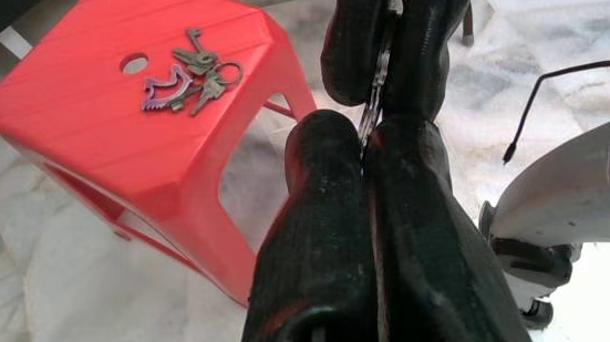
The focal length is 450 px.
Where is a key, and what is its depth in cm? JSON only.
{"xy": [214, 87], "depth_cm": 47.9}
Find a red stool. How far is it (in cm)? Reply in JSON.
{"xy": [147, 168], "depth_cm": 45.5}
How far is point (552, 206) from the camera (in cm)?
36.4
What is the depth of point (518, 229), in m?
0.415
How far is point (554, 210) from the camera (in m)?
0.365
